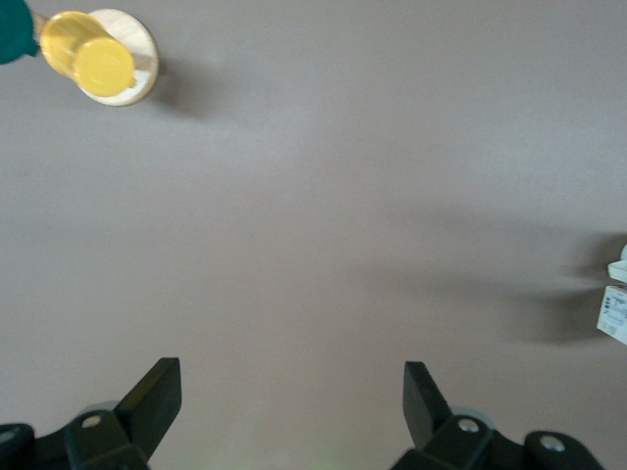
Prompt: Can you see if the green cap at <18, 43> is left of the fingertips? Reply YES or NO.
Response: YES

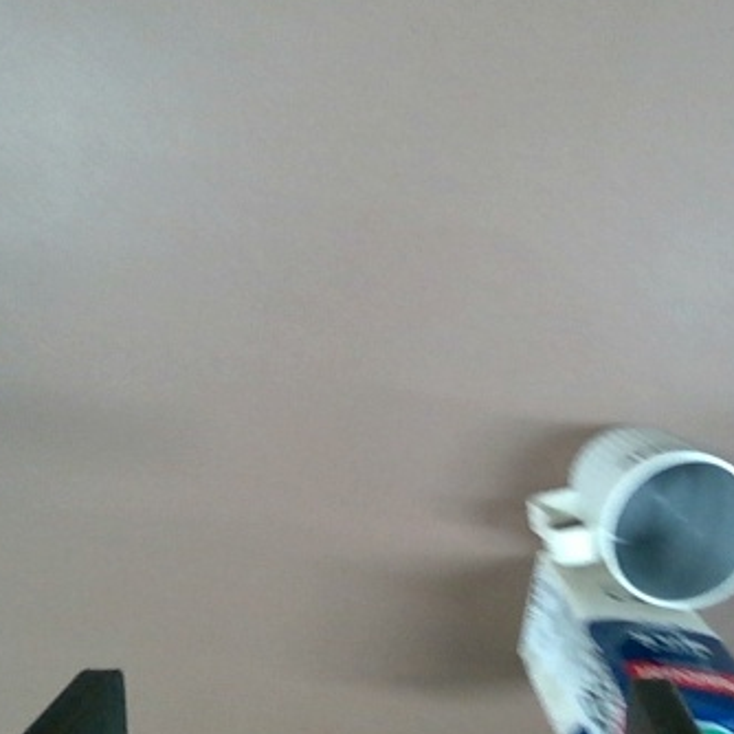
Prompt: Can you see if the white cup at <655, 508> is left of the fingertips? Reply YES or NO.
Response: NO

